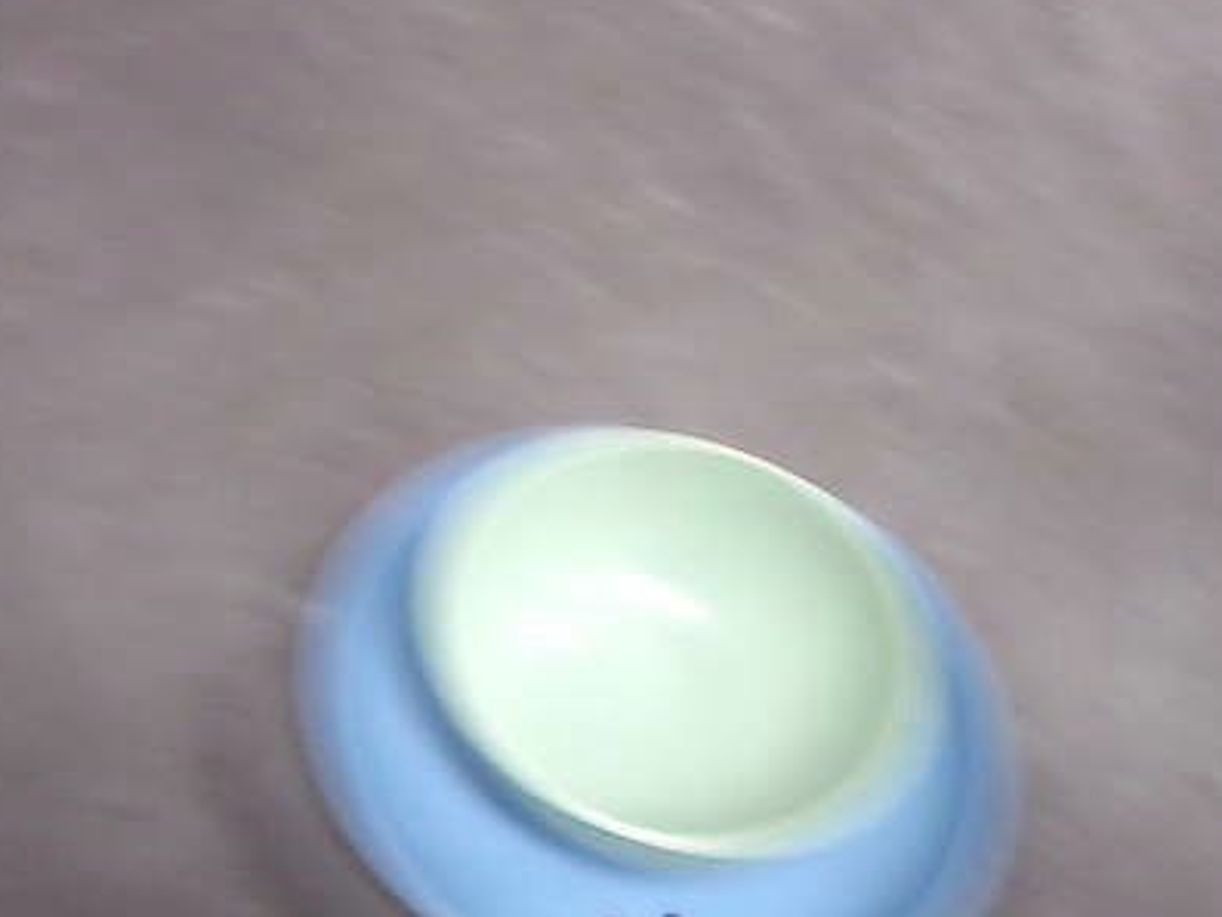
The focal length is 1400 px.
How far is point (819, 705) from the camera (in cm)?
41.9
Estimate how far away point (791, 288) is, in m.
0.56
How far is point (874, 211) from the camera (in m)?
0.60
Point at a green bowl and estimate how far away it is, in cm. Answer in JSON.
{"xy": [665, 631], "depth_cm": 44.1}
